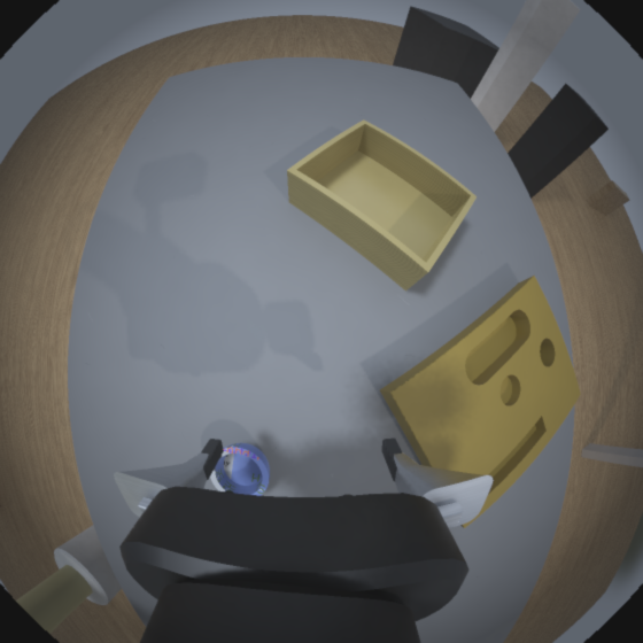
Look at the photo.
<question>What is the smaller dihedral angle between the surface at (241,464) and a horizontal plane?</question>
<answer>Around 0°.</answer>
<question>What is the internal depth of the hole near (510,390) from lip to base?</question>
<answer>Around 1.0 centimetres.</answer>
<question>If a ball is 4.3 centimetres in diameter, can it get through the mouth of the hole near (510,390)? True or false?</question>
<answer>False.</answer>
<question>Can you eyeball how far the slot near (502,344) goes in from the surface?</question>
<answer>Around 1.9 centimetres.</answer>
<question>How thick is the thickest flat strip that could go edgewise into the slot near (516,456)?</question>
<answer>Around 1.9 centimetres.</answer>
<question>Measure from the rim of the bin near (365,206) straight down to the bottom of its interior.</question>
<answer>Around 3.5 centimetres.</answer>
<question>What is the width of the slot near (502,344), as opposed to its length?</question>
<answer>Around 2.8 centimetres.</answer>
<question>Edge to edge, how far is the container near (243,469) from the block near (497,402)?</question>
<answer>Around 9.2 centimetres.</answer>
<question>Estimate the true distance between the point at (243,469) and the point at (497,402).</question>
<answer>Around 19.2 centimetres.</answer>
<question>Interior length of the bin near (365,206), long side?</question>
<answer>Around 11.2 centimetres.</answer>
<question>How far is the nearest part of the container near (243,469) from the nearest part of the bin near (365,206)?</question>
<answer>Around 15.8 centimetres.</answer>
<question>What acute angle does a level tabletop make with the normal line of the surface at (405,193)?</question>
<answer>Around 90°.</answer>
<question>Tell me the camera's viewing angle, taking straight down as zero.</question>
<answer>Around 12°.</answer>
